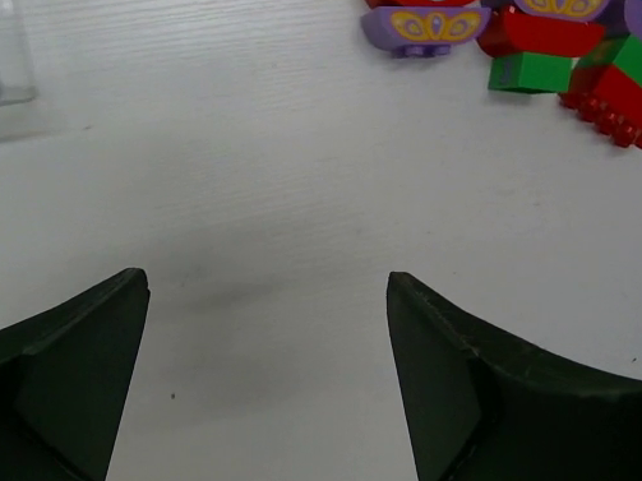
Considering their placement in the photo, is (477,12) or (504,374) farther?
(477,12)

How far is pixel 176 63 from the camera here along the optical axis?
0.27 meters

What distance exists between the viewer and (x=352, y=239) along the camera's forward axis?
32.4 centimetres

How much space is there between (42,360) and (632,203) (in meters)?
0.39

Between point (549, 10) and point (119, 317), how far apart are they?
0.919 ft

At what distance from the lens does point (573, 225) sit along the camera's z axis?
36.0 centimetres

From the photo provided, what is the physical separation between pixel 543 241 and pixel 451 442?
294 millimetres

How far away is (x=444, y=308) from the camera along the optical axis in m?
0.11

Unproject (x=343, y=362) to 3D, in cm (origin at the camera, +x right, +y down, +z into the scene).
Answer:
(1.5, 8.3, 34.5)

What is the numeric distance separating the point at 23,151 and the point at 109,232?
0.07m

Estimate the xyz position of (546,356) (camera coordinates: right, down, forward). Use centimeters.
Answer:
(3.8, 1.9, 8.7)

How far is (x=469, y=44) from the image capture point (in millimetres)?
310

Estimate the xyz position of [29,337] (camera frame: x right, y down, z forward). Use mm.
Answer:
(-54, 18, 89)

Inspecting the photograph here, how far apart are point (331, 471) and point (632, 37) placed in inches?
13.38

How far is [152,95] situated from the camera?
0.27 m

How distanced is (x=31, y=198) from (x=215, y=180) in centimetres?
10.5

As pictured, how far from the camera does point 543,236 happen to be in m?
0.36

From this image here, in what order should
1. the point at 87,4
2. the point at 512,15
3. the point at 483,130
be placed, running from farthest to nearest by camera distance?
the point at 483,130 → the point at 512,15 → the point at 87,4

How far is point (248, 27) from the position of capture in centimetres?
27.7

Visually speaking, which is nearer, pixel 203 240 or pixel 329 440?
pixel 203 240

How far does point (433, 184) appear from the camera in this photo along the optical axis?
32.7 centimetres

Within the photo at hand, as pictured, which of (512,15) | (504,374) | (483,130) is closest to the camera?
(504,374)

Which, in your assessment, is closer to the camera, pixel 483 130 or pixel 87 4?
pixel 87 4
